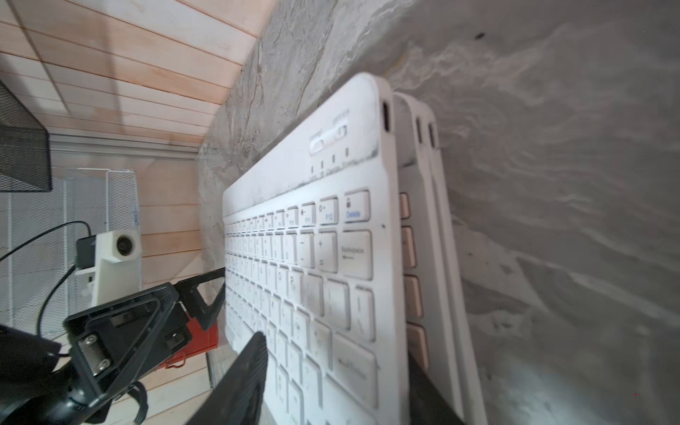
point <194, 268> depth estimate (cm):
67.5
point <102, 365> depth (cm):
16.6
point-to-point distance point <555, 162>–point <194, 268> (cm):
76.7
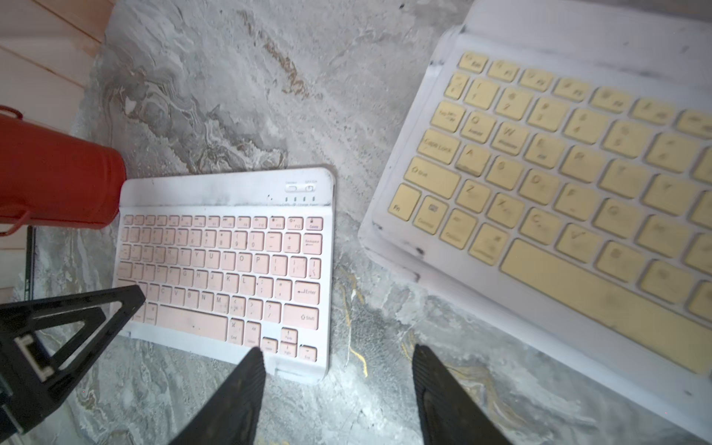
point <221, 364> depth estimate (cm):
21.2
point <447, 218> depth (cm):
15.0
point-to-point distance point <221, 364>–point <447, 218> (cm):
21.2
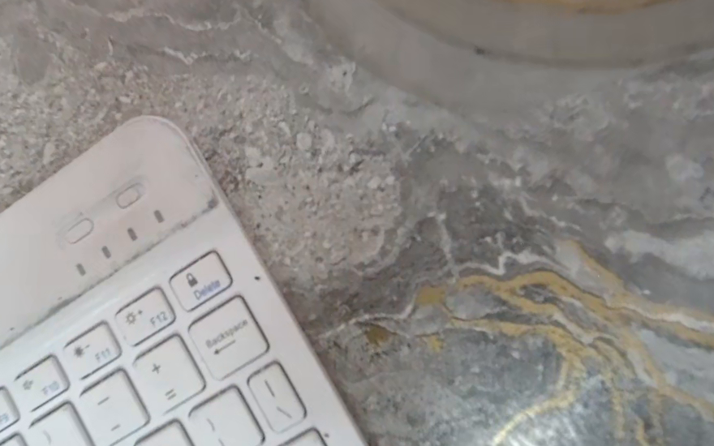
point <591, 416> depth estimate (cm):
14.6
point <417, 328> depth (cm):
14.2
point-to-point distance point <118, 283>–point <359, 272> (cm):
6.2
